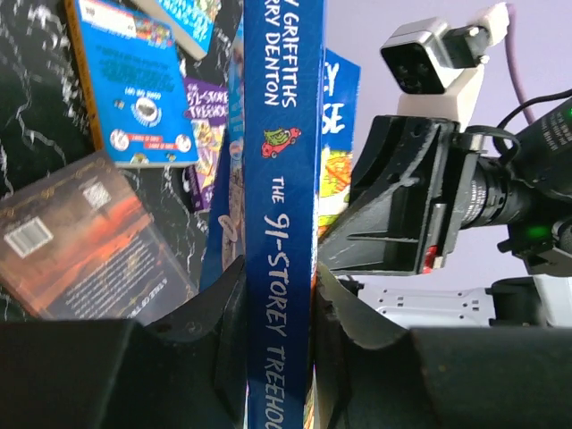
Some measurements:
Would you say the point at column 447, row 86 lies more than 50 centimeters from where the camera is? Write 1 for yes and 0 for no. 0
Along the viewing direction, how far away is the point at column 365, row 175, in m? ~0.235 meters.
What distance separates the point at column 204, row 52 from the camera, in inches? ~21.7 inches.
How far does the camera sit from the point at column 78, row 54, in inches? ~15.3 inches.
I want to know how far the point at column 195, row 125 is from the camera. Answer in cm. ~50.7 centimeters.
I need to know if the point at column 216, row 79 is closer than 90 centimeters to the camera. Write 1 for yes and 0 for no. 1
